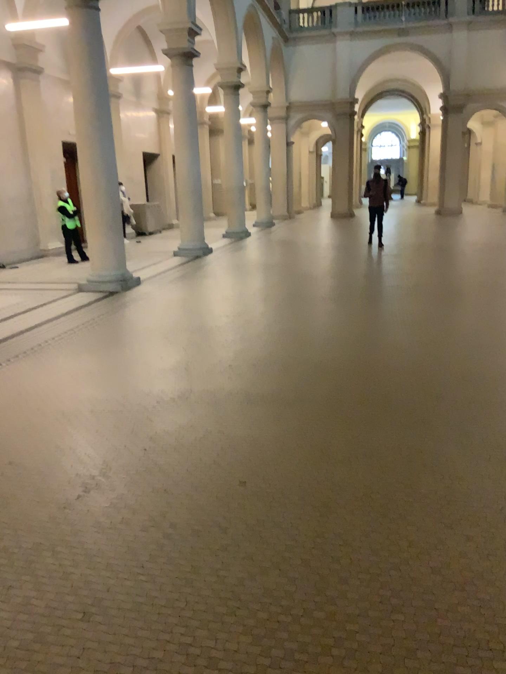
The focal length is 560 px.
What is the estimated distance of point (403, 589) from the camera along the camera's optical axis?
83.3 inches

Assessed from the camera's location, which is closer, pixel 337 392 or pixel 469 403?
pixel 469 403

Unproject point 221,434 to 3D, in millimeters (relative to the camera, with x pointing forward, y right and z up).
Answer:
(3521, -191, -658)

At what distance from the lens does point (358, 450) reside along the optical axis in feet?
10.6

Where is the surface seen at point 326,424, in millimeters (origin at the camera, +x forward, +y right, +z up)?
(3598, 480, -605)

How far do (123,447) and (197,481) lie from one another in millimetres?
646

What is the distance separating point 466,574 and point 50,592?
1.62 metres

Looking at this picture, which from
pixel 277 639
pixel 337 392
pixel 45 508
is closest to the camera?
pixel 277 639

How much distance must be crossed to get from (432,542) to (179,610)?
1.09m

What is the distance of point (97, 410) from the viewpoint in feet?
12.9

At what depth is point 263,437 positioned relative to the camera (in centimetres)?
346

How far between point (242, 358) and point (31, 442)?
2.02m

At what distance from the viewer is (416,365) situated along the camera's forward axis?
4.57 metres

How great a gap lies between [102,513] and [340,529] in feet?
3.68

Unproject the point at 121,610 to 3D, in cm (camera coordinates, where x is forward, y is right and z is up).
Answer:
(207, -48, -104)

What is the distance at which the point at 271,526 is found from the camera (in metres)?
2.54

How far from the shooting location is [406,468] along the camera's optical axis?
9.84ft

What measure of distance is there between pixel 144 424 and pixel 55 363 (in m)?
1.65

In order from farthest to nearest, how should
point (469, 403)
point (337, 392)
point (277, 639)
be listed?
point (337, 392) → point (469, 403) → point (277, 639)

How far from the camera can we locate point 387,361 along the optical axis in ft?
15.4

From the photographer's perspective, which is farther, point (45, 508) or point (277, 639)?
point (45, 508)

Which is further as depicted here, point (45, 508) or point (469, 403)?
point (469, 403)

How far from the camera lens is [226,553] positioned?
7.76ft
